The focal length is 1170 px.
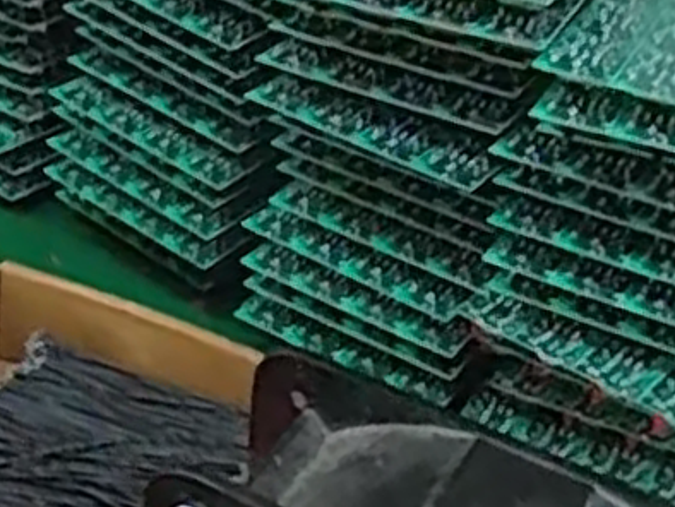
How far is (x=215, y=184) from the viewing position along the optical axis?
0.528 metres

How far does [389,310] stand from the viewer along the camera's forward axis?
0.494m

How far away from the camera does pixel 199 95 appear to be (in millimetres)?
522

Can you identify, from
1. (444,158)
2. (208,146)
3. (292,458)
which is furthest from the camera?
(208,146)

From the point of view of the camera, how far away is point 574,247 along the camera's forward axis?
0.427 metres

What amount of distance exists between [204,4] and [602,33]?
0.585 ft

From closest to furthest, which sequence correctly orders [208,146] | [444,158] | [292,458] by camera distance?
[292,458]
[444,158]
[208,146]

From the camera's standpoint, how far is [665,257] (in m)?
0.414

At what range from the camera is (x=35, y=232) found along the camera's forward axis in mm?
626

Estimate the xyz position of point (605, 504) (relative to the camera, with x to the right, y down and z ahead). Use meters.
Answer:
(0.060, 0.056, 0.267)

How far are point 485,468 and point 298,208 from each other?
251mm

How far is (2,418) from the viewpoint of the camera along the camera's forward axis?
0.443 meters

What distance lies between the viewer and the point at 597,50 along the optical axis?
394mm

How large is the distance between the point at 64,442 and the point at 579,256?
0.660 ft

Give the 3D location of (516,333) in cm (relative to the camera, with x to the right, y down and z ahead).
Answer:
(6.8, 3.0, 44.6)

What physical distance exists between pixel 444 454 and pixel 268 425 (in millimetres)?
53

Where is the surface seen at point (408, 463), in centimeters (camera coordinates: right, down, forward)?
(1.7, 4.9, 27.9)

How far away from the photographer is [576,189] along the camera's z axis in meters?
0.425

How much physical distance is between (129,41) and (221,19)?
0.067 meters

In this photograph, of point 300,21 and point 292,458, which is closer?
point 292,458

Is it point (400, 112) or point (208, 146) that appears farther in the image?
point (208, 146)

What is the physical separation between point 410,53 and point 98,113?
176mm
